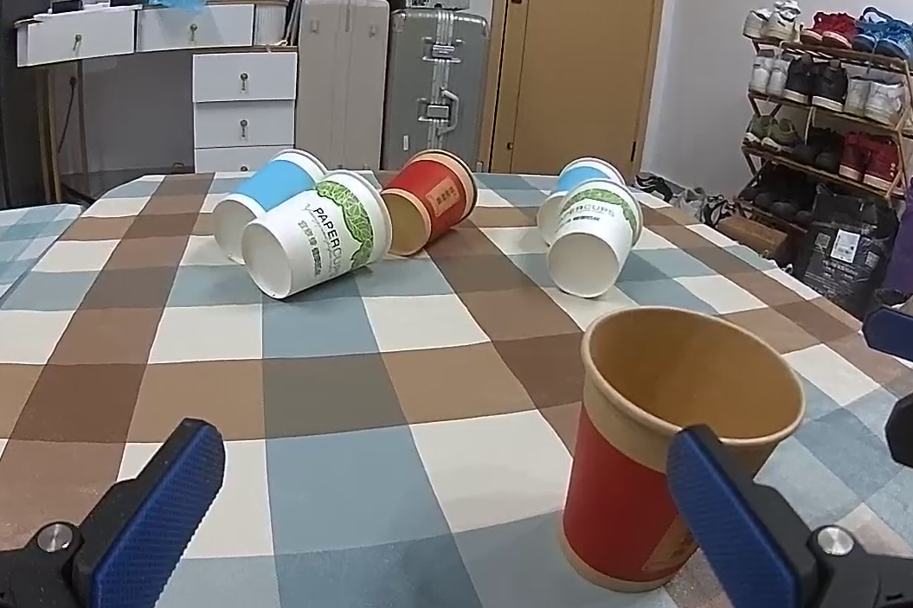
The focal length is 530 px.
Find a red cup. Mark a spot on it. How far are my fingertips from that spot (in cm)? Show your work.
Where the fingertips would meet: pixel (443, 409), depth: about 13.1 cm
Red cup: pixel (431, 194), depth: about 41.4 cm
Ahead = object depth - fingertip depth = 41.4 - 13.1 = 28.3 cm
Right of the fingertips: about -1.0 cm
Down from the fingertips: about -9.5 cm
Distance = sqrt(ahead^2 + right^2 + down^2) = sqrt(28.3^2 + (-1.0)^2 + (-9.5)^2) = 29.9 cm
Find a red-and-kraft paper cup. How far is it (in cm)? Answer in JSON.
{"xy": [662, 374], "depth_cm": 18.0}
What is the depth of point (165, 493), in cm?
8.2
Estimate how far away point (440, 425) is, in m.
0.241
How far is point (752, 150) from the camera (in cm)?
173.9
